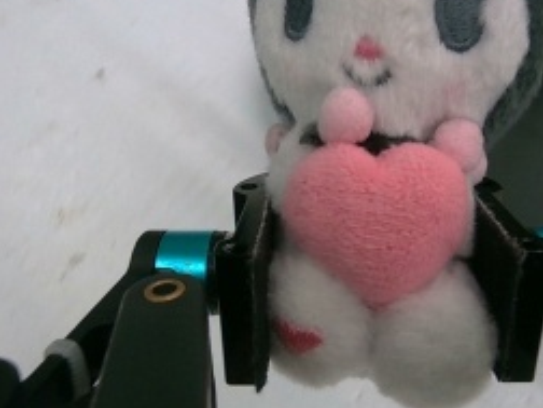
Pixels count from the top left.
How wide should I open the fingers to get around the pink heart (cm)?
2.9 centimetres
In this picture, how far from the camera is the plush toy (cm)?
7.7 centimetres
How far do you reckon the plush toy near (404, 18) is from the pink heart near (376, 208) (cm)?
3.1 centimetres
